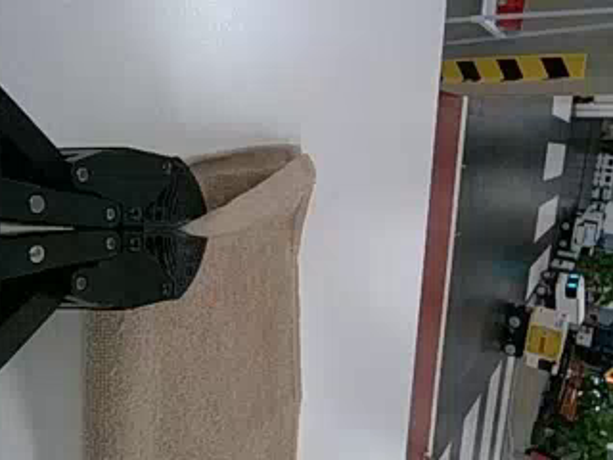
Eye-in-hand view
Tell me the distance from the viewpoint to the surface at (x=472, y=367). (in meters) Round it.
4.2 m.

Tell me the distance from the viewpoint to the surface at (x=361, y=121). (in meters) Round it.
0.4 m.

how far away is the surface at (x=361, y=121) from the surface at (x=472, y=367)
(in meters) Round it.
4.5 m.

